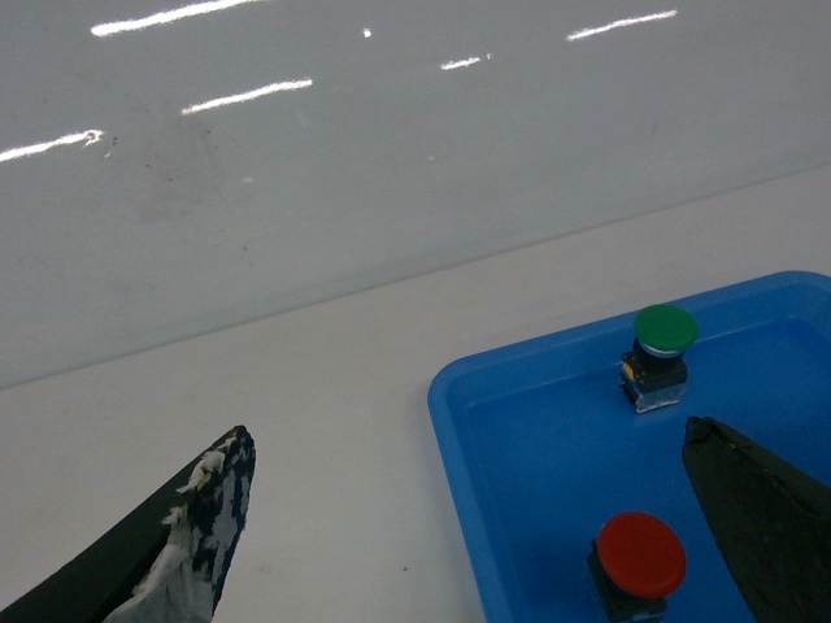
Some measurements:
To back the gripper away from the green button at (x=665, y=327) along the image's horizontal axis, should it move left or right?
left
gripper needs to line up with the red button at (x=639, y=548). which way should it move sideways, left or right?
right
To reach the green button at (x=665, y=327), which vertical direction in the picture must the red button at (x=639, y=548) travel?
up
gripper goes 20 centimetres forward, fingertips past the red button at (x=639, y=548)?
yes
